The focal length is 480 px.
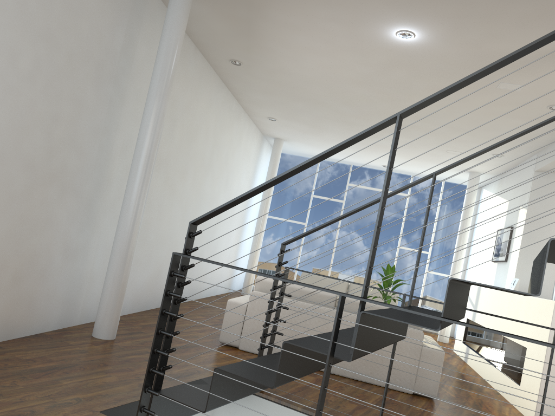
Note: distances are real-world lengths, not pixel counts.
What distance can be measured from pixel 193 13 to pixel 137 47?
575 millimetres

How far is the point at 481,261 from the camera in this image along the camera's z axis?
6.71 m

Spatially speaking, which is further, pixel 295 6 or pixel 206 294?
pixel 206 294

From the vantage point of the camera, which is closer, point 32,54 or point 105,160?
point 32,54

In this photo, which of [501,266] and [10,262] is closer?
[10,262]

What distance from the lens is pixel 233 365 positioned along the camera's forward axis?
184 cm

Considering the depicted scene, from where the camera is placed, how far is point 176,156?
4.33 meters

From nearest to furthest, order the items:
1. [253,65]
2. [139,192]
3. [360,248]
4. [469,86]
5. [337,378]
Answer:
[139,192] → [337,378] → [469,86] → [253,65] → [360,248]

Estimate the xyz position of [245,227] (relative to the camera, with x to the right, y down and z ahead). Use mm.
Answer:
(-482, 110, 7307)

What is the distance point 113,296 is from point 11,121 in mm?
1245

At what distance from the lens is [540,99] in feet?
12.6

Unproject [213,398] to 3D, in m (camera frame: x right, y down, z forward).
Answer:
(-0.24, 0.66, 1.79)

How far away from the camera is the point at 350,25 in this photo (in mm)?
3304

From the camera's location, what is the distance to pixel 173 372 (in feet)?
8.82

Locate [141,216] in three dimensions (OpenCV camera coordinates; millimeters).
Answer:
(-897, -28, 3162)

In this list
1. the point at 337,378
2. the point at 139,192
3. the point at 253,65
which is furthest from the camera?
the point at 253,65

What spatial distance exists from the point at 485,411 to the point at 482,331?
1.77 meters

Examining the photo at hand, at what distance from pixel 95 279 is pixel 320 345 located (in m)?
2.22

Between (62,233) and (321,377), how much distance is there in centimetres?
193

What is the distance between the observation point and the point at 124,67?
324 centimetres

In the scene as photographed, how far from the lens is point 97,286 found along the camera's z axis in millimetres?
3446

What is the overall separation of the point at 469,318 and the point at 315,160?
450cm

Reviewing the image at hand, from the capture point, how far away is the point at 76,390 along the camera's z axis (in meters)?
2.14
